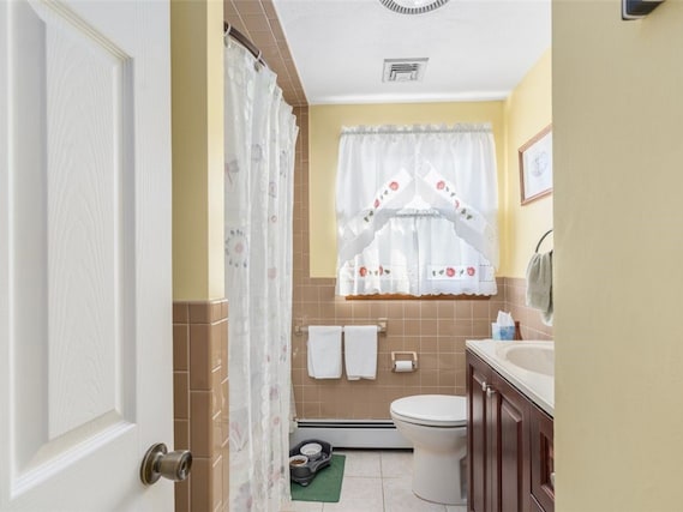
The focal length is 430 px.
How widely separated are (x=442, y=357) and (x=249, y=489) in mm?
1645

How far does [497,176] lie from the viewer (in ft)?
9.21

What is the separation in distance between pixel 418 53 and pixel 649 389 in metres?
2.09

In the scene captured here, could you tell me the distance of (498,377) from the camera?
1.48 metres

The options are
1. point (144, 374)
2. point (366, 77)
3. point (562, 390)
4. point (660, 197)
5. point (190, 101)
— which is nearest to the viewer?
point (660, 197)

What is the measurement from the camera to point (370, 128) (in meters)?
2.83

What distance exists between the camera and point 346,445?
2822 mm

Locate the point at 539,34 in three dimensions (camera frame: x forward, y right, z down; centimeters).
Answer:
(204, 95, -107)

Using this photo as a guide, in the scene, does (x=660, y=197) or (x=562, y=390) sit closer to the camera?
(x=660, y=197)

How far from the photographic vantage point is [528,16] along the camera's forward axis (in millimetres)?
1894

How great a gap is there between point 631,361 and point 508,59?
2151 mm

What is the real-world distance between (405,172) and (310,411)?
1.72m

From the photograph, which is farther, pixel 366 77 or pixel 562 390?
pixel 366 77

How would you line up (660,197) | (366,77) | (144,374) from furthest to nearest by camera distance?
(366,77)
(144,374)
(660,197)

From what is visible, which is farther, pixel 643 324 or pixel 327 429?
pixel 327 429

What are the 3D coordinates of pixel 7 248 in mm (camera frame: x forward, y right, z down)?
(446, -347, -7)

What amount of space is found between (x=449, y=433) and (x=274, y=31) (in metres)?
2.10

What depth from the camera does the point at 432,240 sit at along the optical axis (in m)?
2.79

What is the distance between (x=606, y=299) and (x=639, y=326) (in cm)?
8

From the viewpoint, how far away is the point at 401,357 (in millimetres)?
2820

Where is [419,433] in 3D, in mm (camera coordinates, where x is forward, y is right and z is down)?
(2109, 386, 880)

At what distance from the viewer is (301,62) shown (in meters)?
2.34

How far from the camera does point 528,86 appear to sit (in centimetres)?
243
